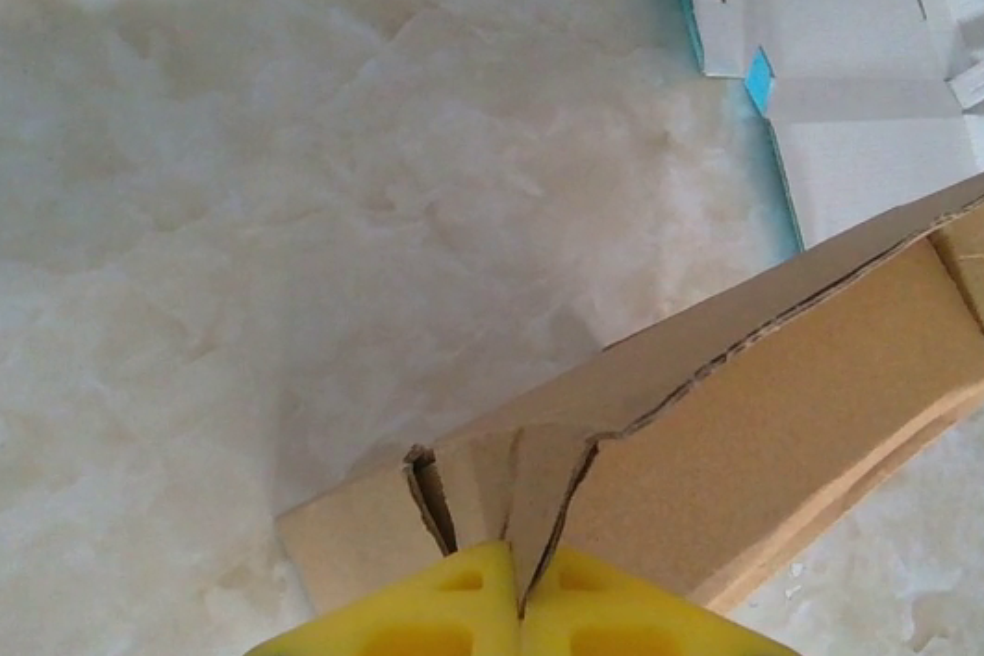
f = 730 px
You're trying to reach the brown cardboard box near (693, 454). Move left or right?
Right.

